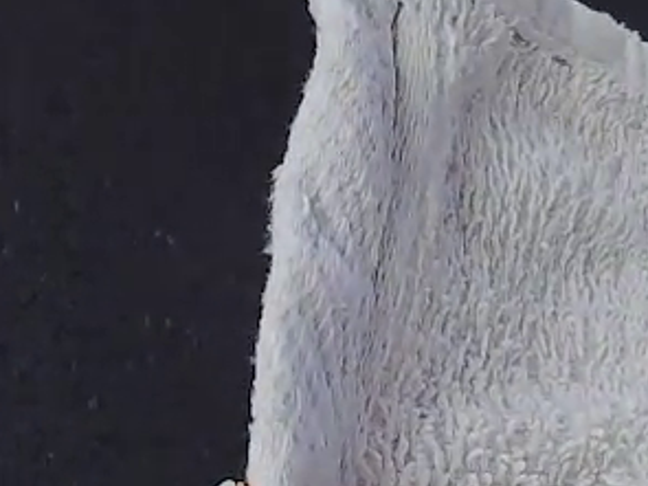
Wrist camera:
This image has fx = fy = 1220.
depth of the point at (387, 232)
[millimeters] A rough figure will do.

155

Identify the one closer to the camera: the point at (521, 253) or the point at (168, 97).

point at (521, 253)

Tell me if the point at (242, 223) is nearer to the camera than 110 mm.

nope

How far from the camera would you say the point at (453, 205) is, in millimeters? A rough figure will do.

160

